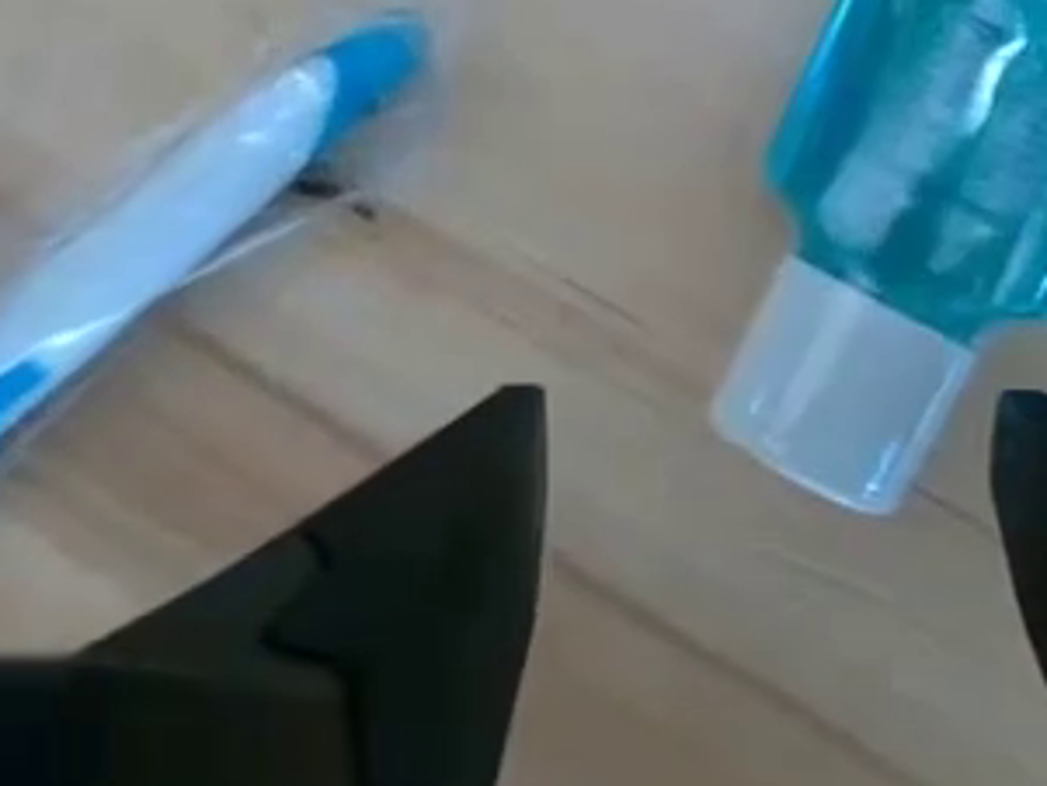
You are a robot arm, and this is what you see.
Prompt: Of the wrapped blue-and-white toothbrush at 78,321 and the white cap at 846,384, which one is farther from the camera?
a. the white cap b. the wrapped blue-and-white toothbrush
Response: b

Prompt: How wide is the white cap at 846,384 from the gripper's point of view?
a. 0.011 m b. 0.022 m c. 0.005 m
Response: b

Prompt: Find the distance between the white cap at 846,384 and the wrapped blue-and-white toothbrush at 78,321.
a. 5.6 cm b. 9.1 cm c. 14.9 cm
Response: b

